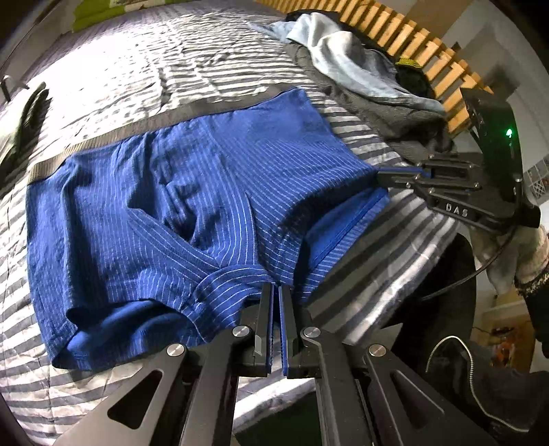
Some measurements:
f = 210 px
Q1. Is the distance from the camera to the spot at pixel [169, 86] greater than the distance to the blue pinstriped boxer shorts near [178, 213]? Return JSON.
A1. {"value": true}

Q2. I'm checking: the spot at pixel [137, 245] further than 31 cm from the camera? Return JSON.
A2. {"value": false}

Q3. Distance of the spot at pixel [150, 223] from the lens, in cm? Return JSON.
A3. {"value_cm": 14.9}

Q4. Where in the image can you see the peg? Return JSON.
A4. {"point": null}

